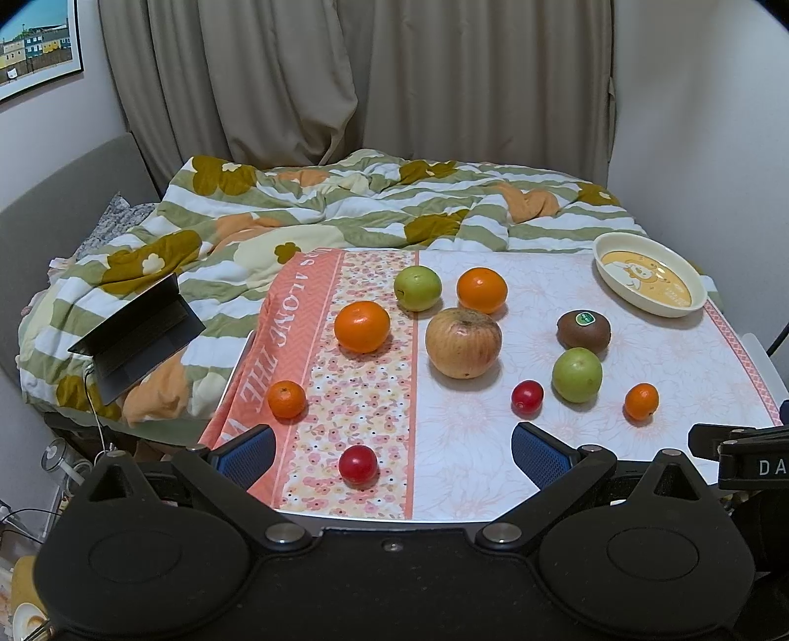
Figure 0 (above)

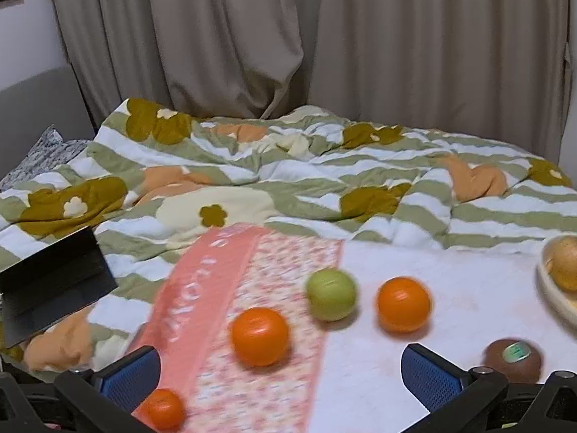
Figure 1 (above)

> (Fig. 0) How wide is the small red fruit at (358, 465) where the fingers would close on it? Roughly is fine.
Probably around 3 centimeters.
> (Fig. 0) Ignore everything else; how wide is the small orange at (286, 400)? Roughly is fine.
roughly 4 centimeters
